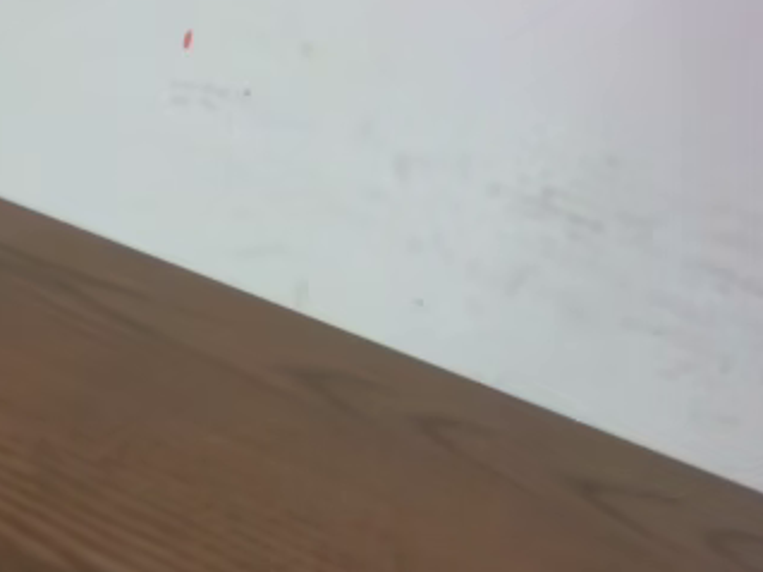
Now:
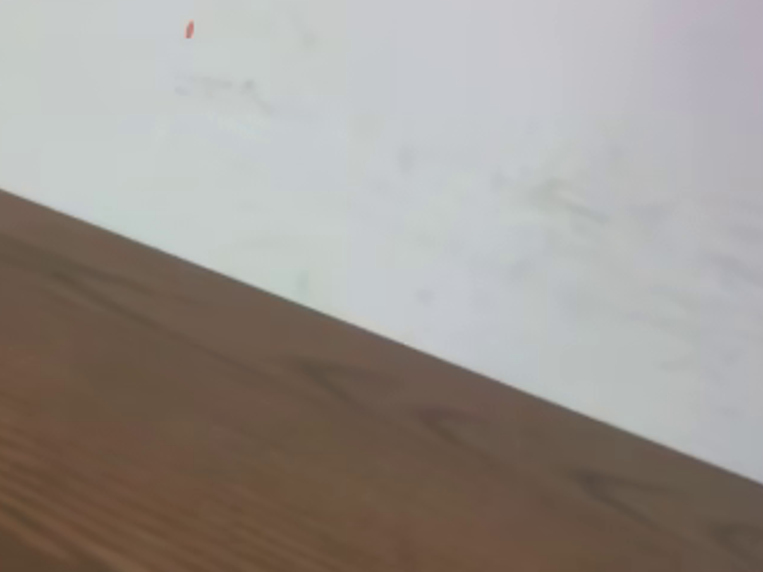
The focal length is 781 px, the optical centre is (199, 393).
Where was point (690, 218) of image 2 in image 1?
[684, 227]
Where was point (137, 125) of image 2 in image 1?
[135, 134]
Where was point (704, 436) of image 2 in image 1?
[699, 444]
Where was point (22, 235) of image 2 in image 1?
[20, 243]
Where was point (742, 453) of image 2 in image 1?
[738, 460]
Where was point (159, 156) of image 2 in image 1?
[156, 165]
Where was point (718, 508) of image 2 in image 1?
[714, 515]
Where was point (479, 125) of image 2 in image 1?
[475, 134]
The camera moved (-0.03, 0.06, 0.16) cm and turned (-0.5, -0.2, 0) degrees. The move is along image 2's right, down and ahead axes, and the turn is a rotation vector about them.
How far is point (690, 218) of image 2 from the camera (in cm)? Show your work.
In image 1: (684, 227)
Lens distortion: small
Corrected for the turn = (684, 227) rotated by (0.5, 0.2, 0) degrees = (689, 219)
Parallax in x = 689 - 690 = -1 px, too small to triangulate
Depth by eye ≈ 52.1 cm
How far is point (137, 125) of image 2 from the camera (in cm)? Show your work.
In image 1: (135, 134)
Lens distortion: small
Corrected for the turn = (135, 134) rotated by (0.5, 0.2, 0) degrees = (138, 126)
Parallax in x = 138 - 137 = 1 px, too small to triangulate
Depth by eye ≈ 59.8 cm
